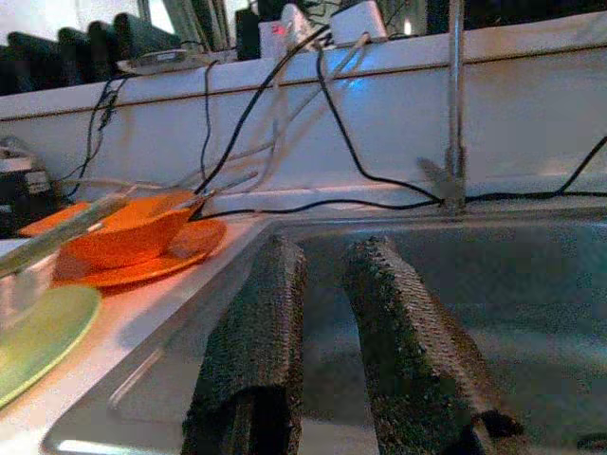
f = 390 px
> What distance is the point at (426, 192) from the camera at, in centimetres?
53.1
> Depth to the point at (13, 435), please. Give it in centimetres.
19.0
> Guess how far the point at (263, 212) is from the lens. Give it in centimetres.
59.7
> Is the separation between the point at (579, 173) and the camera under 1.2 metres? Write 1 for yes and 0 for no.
1
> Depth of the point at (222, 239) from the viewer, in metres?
0.464
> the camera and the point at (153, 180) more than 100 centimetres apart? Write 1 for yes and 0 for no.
0
